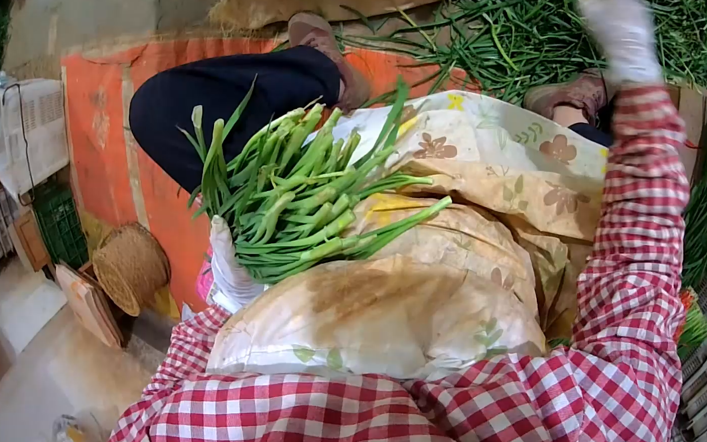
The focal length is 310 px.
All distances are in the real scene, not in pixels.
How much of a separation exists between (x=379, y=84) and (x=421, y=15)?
6.88 inches

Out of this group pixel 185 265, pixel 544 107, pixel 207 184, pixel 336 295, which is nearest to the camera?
pixel 336 295

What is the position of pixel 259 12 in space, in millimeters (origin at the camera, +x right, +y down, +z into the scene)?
(-216, -451, 543)

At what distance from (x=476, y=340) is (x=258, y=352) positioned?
0.148 m

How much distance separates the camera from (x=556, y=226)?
291mm

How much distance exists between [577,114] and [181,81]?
0.634 m

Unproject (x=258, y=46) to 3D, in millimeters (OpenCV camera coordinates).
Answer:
(-226, -392, 602)

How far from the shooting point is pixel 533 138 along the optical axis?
17.32 inches

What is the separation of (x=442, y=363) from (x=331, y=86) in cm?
49.0

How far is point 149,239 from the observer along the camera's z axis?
3.196 feet

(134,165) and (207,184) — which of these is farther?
(134,165)

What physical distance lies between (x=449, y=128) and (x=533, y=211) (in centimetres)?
14.7

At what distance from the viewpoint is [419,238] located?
27.9cm

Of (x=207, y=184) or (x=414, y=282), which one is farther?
(x=207, y=184)

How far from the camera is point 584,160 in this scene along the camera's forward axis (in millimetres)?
373

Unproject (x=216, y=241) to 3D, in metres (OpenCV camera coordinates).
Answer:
(-0.161, 0.026, 0.339)

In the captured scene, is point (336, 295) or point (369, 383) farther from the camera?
point (336, 295)

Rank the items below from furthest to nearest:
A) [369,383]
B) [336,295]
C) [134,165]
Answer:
[134,165], [336,295], [369,383]

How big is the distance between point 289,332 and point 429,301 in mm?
101

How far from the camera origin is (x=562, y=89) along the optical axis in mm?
462

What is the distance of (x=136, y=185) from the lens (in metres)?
0.914

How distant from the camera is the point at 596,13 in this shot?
17.1 centimetres

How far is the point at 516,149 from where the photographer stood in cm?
37.3
